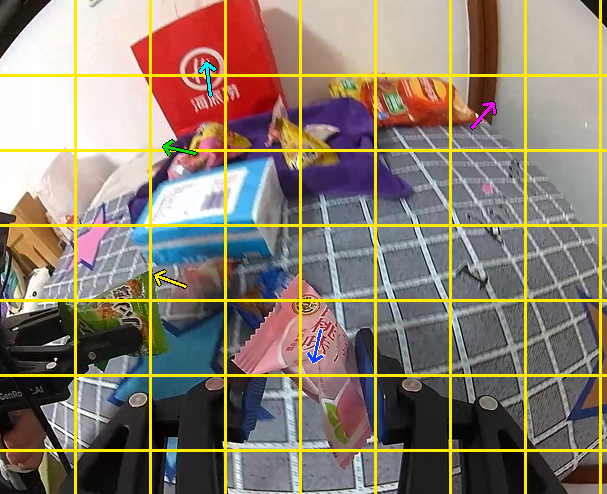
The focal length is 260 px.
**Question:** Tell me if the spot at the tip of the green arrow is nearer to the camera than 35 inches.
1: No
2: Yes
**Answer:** 2

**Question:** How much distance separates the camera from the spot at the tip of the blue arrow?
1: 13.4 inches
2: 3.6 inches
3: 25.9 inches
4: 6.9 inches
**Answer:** 2

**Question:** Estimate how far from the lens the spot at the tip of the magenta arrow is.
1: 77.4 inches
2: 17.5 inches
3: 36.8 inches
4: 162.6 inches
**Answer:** 2

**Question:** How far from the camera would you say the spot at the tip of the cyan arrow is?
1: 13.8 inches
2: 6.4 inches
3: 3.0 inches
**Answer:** 1

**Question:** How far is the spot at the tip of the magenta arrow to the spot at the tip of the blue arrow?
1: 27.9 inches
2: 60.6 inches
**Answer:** 1

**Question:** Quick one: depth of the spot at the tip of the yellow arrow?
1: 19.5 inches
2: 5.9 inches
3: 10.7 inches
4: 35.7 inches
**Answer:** 3

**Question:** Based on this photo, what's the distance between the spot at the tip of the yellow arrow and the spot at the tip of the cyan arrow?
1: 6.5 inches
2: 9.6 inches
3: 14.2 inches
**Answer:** 3

